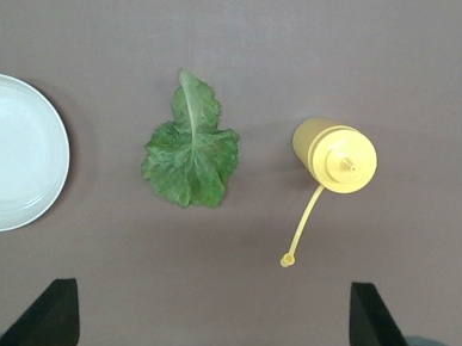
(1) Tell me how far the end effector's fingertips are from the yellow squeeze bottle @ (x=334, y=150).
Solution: 28.0 cm
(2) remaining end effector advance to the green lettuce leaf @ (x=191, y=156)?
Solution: 41.8 cm
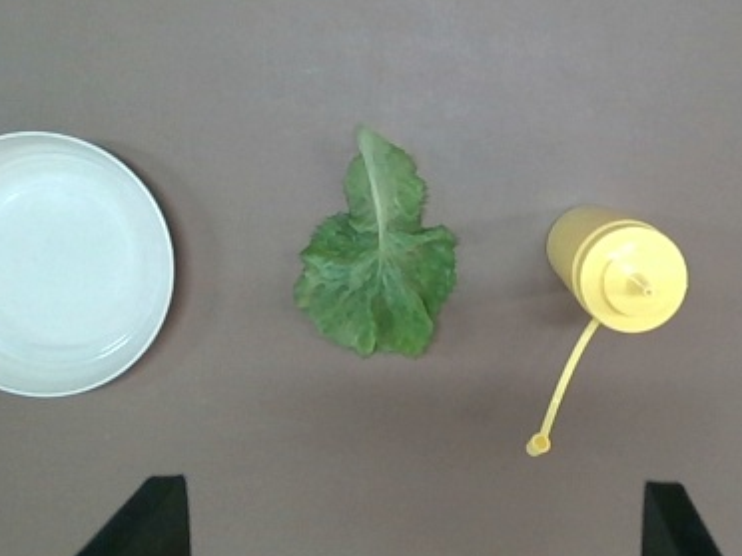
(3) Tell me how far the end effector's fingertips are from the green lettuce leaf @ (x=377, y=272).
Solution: 42.4 cm
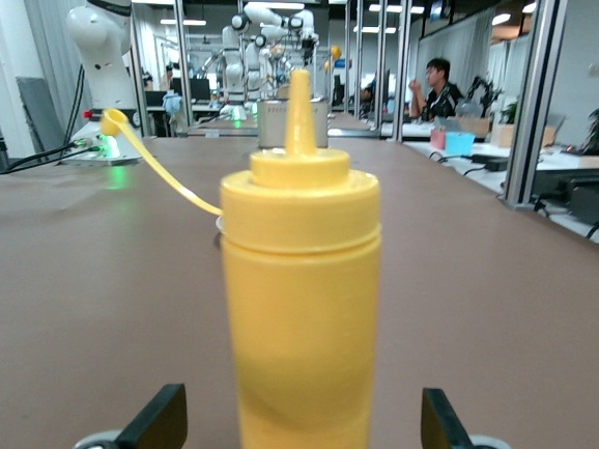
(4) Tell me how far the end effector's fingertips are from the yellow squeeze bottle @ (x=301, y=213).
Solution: 8.2 cm
